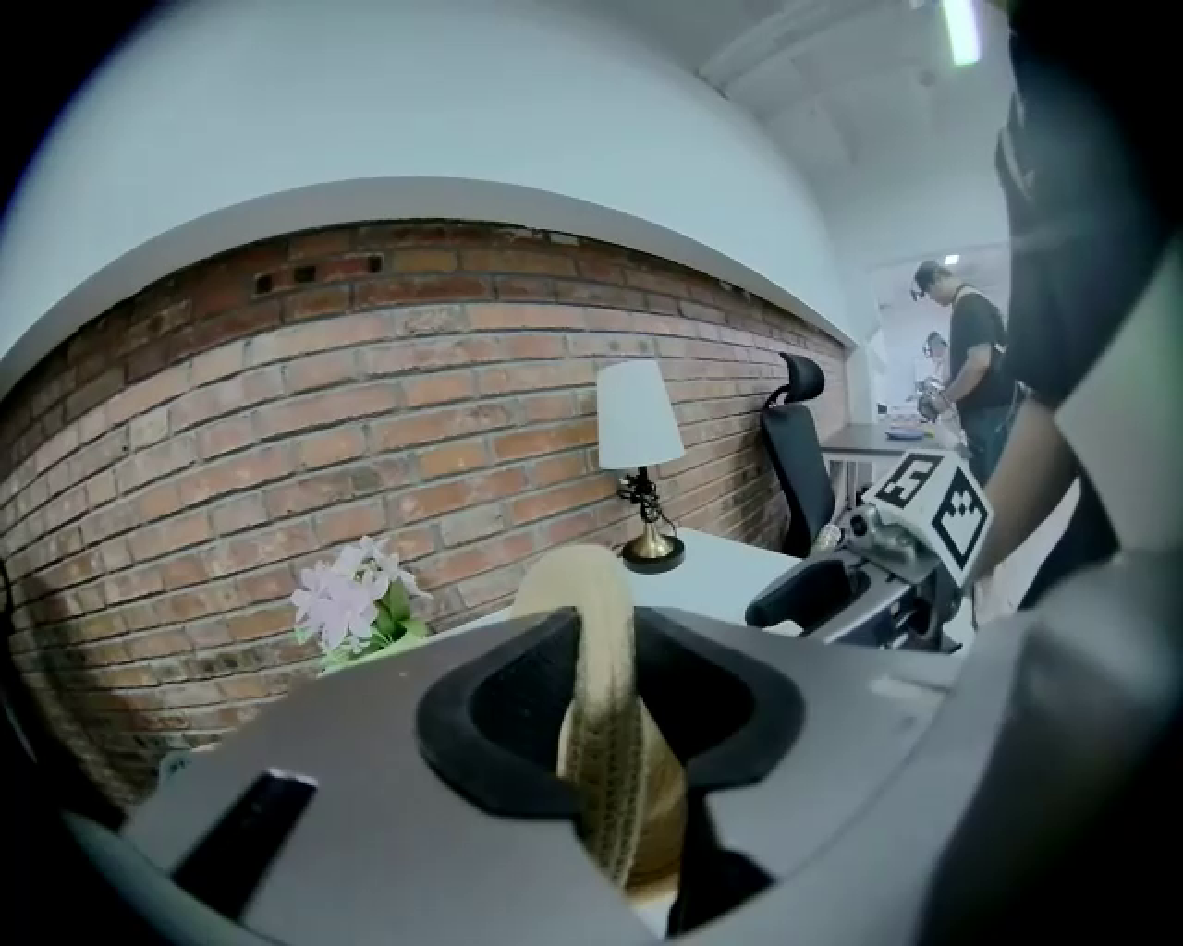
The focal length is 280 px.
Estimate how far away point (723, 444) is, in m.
0.811
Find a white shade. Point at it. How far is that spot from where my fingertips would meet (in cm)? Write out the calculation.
Where the fingertips would meet: pixel (613, 599), depth ≈ 11.0 cm
White shade: pixel (638, 429), depth ≈ 45.4 cm
Ahead = object depth − fingertip depth = 45.4 − 11.0 = 34.4 cm
Right of the fingertips ≈ 6.4 cm
Down from the fingertips ≈ -12.3 cm
Straight-line distance = √(ahead² + right² + down²) = √(34.4² + 6.4² + (-12.3)²) = 37.1 cm
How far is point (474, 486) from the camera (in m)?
0.447
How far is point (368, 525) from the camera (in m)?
0.360
